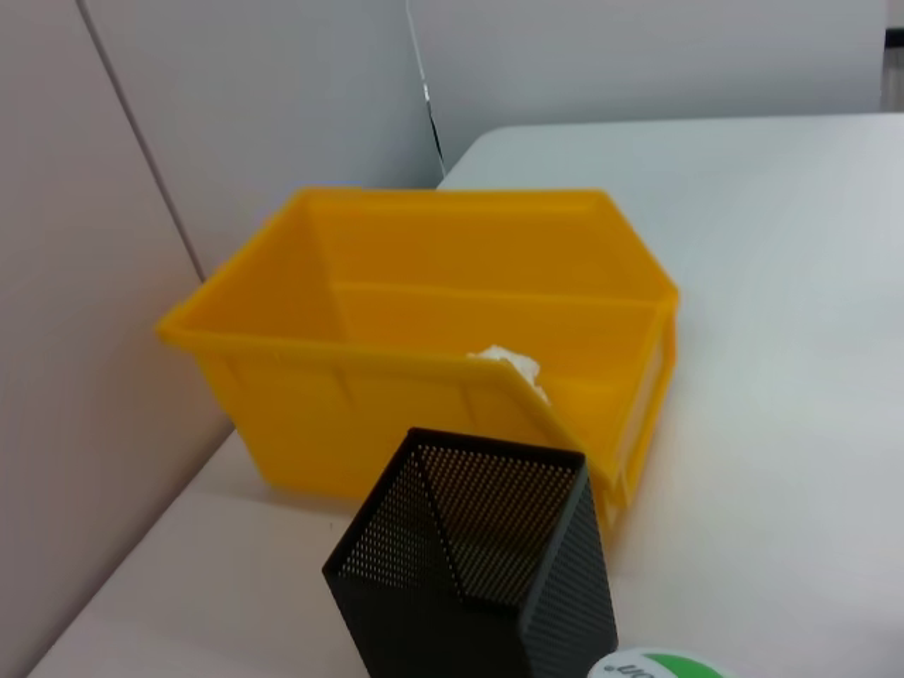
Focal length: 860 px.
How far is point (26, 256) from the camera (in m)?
0.407
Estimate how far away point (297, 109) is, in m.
0.617
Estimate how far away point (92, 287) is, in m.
0.445
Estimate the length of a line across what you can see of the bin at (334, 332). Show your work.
Real size ≈ 25.2 cm
Edge pixels: (176, 307), (671, 370)
Apparent size = sqrt((671 - 176)^2 + (370 - 307)^2) = 499 px
